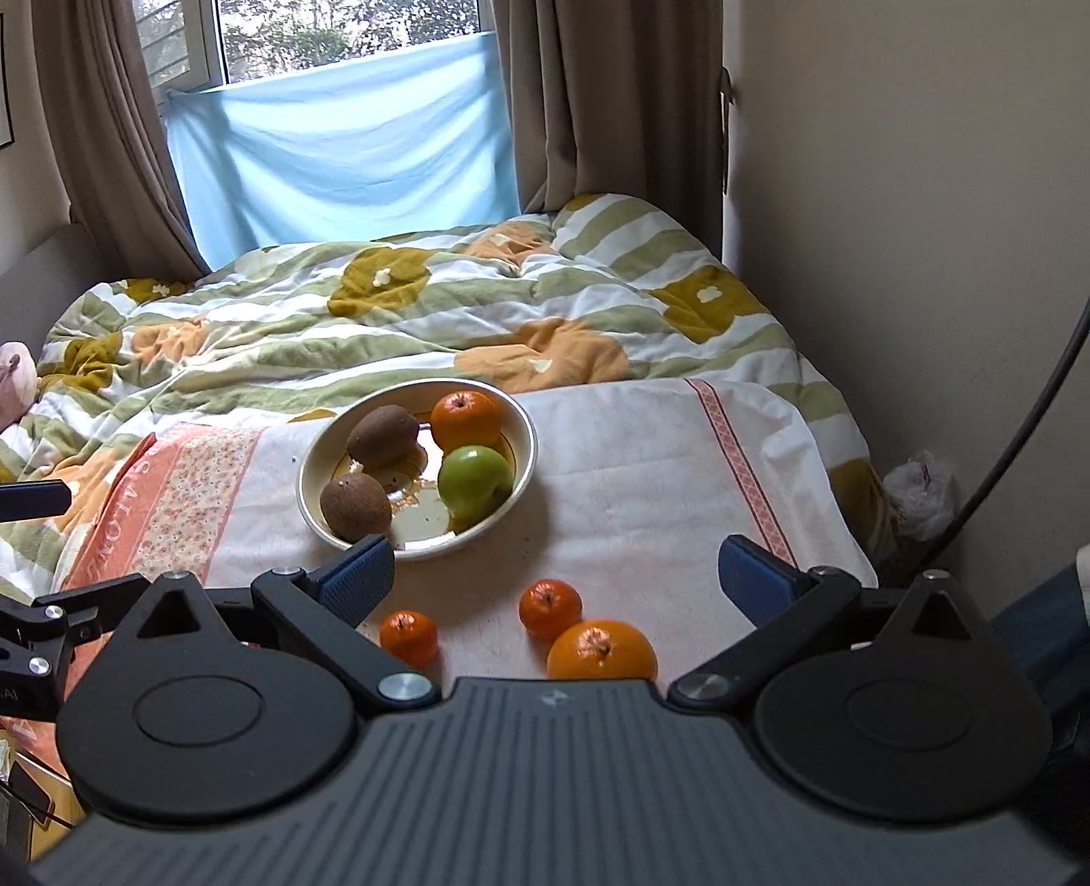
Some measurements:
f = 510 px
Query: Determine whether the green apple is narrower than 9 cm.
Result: Yes
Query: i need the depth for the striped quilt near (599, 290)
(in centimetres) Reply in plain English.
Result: The distance from the camera to the striped quilt is 92.6 cm.
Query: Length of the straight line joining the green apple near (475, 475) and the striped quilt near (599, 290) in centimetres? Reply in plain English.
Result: The distance of the green apple near (475, 475) from the striped quilt near (599, 290) is about 66.0 cm.
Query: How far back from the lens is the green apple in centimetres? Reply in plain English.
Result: In camera coordinates, the green apple has a depth of 34.4 cm.
